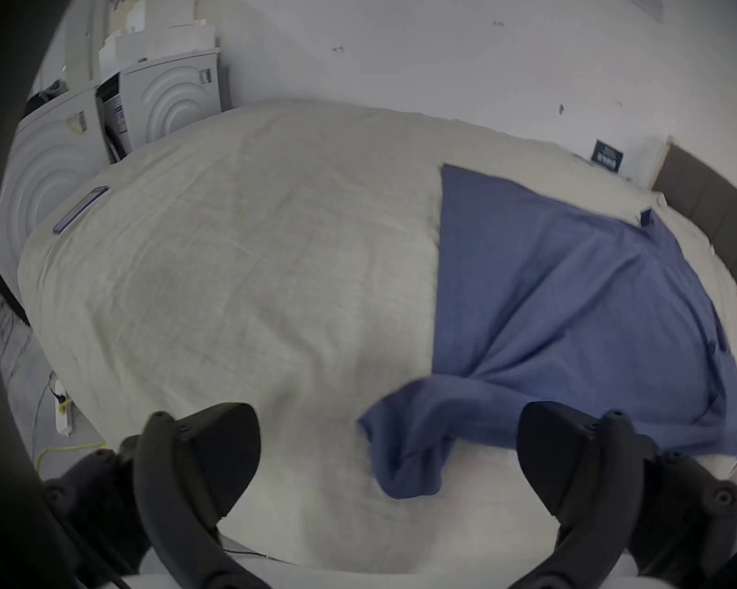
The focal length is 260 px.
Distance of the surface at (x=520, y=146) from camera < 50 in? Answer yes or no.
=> yes
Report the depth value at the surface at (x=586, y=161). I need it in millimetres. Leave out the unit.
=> 771
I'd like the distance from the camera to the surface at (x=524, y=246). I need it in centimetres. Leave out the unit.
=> 27.1
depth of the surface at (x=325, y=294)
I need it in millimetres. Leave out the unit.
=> 219
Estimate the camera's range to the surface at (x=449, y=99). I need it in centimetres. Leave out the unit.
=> 83.9
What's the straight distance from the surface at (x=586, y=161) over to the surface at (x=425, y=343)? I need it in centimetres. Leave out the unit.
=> 124.7
